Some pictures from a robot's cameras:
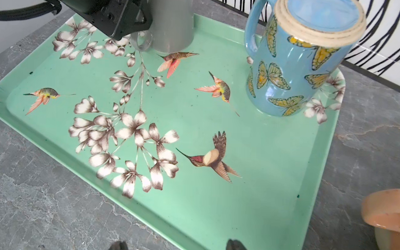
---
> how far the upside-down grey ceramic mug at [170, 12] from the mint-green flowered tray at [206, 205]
24.5 centimeters.
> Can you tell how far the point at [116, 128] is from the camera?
27.2 centimeters.
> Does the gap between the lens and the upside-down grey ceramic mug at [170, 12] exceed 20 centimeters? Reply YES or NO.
YES.
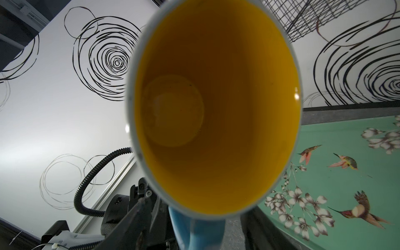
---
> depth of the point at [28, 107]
53.1 centimeters.
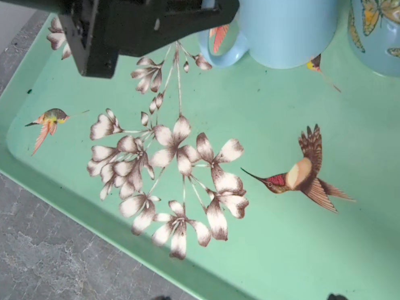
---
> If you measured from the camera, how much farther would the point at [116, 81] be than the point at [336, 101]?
10.5 centimeters.
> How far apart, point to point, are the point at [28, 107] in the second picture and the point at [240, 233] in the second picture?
86.3 centimeters.
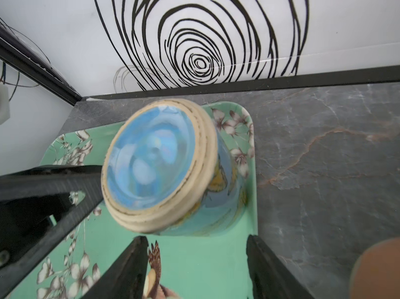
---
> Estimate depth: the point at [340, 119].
17.8 centimeters.
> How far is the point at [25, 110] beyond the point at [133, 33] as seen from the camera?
14.7 centimeters.
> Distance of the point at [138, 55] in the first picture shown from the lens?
33.6 centimeters.
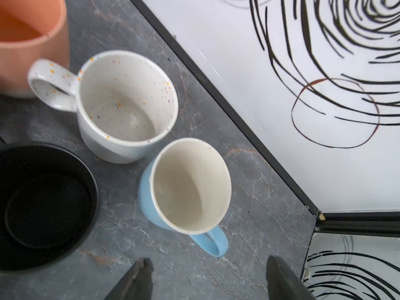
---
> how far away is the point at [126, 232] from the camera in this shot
24.8 centimeters.
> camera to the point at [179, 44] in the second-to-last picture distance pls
26.5 centimeters.
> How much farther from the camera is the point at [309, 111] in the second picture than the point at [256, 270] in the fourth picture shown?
42.8 centimeters.
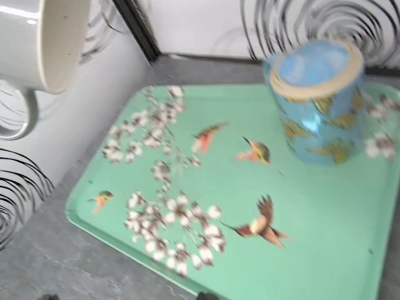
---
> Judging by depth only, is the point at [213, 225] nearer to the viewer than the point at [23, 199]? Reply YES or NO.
YES.
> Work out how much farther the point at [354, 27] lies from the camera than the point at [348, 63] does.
15.2 centimeters.
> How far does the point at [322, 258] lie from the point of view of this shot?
34.5 centimeters.
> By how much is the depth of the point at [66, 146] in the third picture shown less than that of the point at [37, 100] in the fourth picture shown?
13.7 centimeters.
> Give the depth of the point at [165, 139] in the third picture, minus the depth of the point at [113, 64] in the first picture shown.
-7.3 centimeters.
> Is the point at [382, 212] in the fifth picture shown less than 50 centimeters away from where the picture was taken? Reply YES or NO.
YES.
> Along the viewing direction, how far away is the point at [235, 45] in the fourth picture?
23.9 centimeters.
